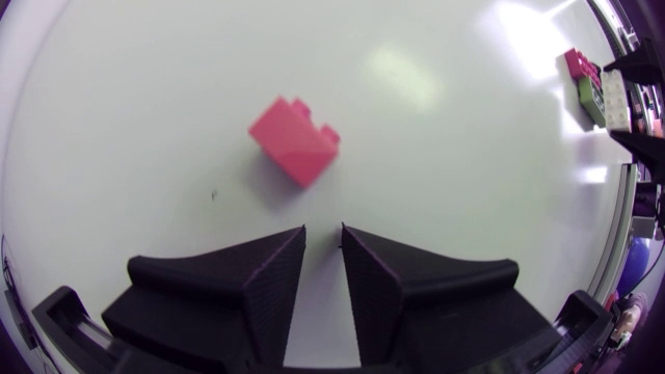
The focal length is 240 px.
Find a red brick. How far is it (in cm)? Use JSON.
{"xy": [293, 140], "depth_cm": 8.7}
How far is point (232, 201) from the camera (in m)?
0.115
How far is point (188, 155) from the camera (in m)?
0.116
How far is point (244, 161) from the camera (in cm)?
11.6
